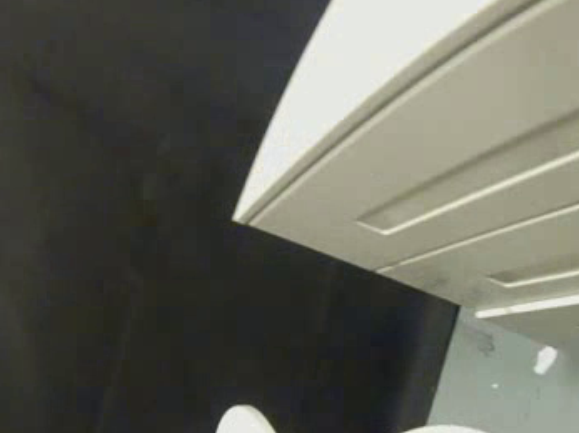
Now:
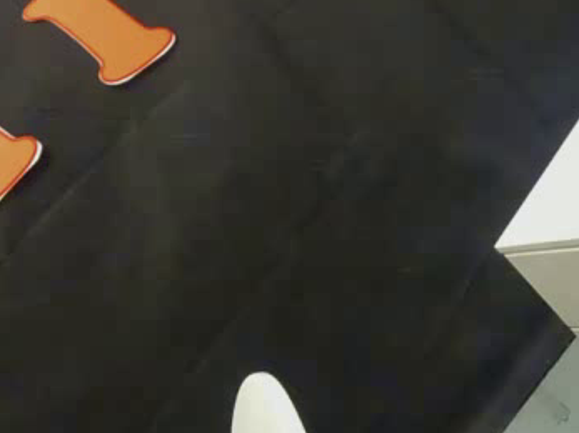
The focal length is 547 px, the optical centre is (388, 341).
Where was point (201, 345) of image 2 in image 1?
[90, 411]
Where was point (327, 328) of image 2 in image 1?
[210, 348]
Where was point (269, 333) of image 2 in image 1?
[158, 375]
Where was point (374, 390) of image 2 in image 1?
[288, 391]
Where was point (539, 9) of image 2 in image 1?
out of view
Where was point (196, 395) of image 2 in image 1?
out of view
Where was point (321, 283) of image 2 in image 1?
[182, 306]
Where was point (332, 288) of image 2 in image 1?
[196, 307]
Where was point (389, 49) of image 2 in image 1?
[157, 53]
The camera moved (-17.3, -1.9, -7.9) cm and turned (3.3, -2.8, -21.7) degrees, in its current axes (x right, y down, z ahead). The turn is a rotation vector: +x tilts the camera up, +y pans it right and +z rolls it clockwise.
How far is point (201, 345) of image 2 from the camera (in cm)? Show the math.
Match in image 1: (90, 411)
Lens distortion: too large to triangulate
Estimated depth: about 103.9 cm
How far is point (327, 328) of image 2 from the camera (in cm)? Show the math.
Match in image 1: (210, 348)
Lens distortion: too large to triangulate
Estimated depth: about 117.5 cm
